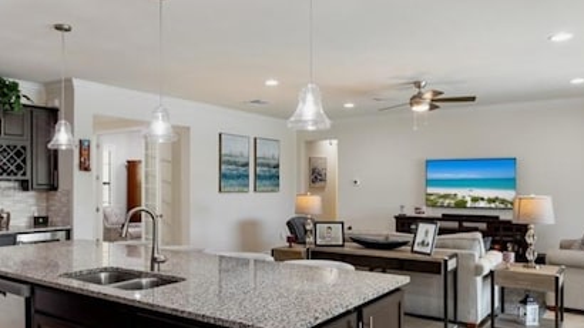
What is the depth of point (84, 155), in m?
5.781
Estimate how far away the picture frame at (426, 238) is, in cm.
443.8
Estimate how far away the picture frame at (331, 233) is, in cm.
485.5
